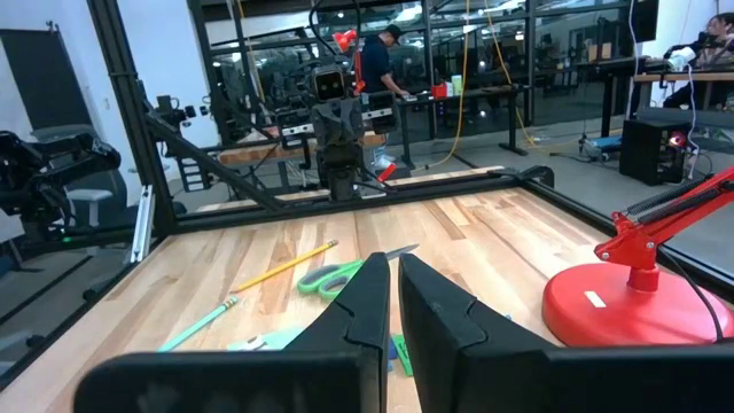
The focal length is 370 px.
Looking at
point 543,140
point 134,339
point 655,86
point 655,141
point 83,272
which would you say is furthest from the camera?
point 543,140

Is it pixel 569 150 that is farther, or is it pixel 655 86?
pixel 569 150

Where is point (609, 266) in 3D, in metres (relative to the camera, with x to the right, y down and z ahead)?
(0.267, 0.069, 0.403)

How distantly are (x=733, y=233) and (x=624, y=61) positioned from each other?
75.66 inches

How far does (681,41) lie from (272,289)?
13.282 ft

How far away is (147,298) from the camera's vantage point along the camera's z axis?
0.508 meters

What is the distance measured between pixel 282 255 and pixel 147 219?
283mm

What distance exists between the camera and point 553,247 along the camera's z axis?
0.517m

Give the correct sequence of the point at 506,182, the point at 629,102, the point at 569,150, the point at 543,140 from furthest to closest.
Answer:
the point at 543,140 > the point at 569,150 > the point at 629,102 > the point at 506,182

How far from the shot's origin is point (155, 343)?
0.410 metres

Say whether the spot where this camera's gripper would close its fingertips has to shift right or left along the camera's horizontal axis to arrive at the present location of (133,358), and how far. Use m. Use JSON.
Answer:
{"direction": "left", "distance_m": 0.033}

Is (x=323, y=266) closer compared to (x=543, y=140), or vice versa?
(x=323, y=266)

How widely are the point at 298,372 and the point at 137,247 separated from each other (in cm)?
72.8

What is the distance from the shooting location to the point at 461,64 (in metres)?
4.328

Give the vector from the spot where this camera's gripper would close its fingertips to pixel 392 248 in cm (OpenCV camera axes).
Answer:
(3.2, 5.0, 46.2)

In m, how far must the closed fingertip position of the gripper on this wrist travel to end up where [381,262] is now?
0.012

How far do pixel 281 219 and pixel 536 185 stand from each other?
506 millimetres

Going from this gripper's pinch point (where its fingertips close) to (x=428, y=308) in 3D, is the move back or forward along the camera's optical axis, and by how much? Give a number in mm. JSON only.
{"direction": "back", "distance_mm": 35}

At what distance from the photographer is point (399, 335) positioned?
0.374 metres

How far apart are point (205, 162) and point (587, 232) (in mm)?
665

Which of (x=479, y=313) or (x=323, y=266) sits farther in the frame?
(x=323, y=266)

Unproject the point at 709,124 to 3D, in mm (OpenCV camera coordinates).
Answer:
(2536, -581, 2722)

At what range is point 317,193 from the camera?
0.875 m

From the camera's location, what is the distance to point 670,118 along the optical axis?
2886 mm

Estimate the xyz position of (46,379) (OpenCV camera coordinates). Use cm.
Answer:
(-32.2, 17.8, 37.5)

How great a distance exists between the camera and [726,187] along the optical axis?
30.7 centimetres

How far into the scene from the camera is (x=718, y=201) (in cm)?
31.1
